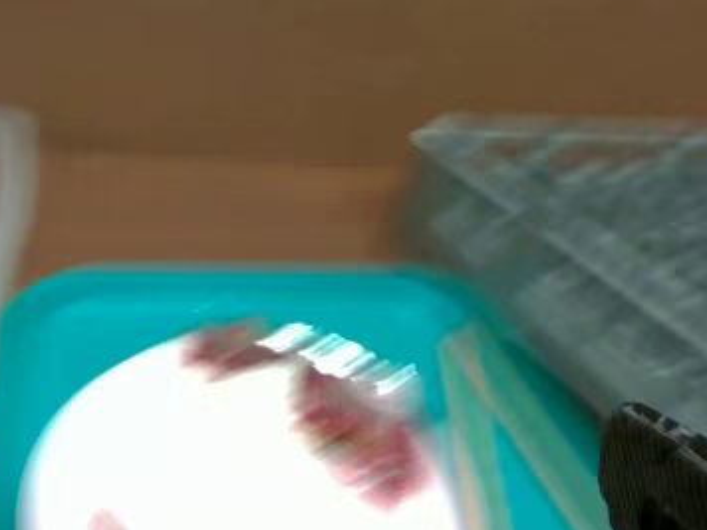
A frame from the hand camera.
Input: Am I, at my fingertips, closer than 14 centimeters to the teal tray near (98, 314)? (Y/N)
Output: N.
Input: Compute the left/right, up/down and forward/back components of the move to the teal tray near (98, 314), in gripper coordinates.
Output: Left by 11.8 centimeters; down by 15.9 centimeters; forward by 24.5 centimeters.
